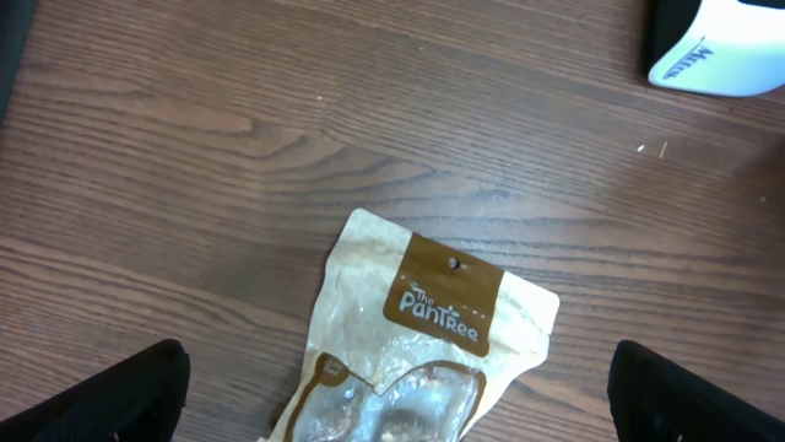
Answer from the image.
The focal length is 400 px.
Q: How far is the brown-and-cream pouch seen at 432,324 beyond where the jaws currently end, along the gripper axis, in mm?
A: 123 mm
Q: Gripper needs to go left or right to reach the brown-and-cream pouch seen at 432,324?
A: Right
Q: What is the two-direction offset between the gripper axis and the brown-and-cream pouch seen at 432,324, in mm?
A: Right 24 mm / down 93 mm
